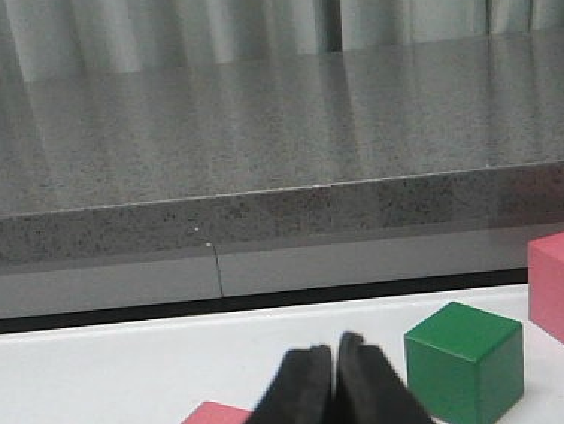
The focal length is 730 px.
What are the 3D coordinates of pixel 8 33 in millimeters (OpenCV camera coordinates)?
(-419, -274, 1172)

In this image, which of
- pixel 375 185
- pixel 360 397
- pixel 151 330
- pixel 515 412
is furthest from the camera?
pixel 151 330

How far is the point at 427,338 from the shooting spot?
1.340 ft

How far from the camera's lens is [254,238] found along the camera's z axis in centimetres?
54.8

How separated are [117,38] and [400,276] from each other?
29.67 inches

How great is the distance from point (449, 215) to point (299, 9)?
677 mm

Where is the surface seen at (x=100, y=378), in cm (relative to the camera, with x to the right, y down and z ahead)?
(-12.4, 11.4, 51.1)

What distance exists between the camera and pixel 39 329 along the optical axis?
1.961ft

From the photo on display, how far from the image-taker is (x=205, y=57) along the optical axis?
3.864ft

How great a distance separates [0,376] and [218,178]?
0.210 meters

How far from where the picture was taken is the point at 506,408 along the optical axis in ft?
1.354

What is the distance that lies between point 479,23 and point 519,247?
0.653m

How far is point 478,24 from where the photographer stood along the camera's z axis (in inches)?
43.51

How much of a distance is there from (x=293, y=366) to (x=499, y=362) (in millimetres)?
313

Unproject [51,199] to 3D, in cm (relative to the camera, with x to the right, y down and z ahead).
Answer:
(-17.6, -1.0, 57.9)

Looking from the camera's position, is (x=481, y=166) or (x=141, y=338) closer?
(x=481, y=166)

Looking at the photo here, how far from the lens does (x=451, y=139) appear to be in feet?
1.951

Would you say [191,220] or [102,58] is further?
[102,58]

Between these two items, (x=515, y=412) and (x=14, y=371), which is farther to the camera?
(x=14, y=371)

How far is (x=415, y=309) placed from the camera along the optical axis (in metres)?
0.538

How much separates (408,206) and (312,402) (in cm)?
44.2

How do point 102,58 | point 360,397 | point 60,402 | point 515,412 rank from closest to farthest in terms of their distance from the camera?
point 360,397, point 515,412, point 60,402, point 102,58

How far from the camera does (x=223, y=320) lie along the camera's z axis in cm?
56.3
